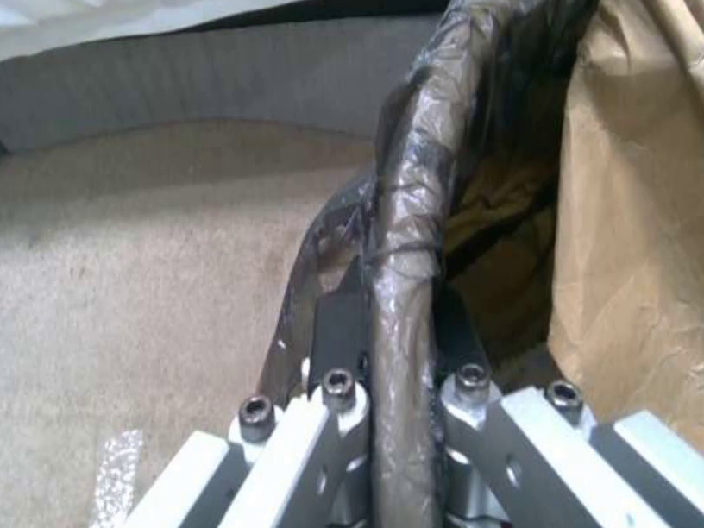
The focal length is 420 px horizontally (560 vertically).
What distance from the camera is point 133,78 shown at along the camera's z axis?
0.696 meters

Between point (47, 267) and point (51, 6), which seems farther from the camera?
point (47, 267)

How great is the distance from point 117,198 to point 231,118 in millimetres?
219

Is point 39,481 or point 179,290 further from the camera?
point 179,290

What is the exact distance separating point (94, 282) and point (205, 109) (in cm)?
28.8

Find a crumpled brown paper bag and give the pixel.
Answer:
[656, 211]

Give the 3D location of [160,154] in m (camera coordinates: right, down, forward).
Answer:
(-0.338, -0.146, 0.740)

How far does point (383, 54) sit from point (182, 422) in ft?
1.513

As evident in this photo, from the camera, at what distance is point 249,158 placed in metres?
0.723

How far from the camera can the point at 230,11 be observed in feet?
1.633

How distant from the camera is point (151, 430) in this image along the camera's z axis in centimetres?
52.6

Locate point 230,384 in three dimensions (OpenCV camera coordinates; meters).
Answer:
(-0.158, 0.118, 0.549)

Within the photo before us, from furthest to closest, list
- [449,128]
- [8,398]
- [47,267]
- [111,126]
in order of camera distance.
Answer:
[111,126] → [47,267] → [8,398] → [449,128]

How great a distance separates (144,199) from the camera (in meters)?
0.695

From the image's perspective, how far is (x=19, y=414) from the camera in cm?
54.1

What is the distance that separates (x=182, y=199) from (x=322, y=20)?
1.026 ft

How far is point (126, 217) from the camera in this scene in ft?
2.229

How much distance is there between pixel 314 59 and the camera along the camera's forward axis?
0.635 meters
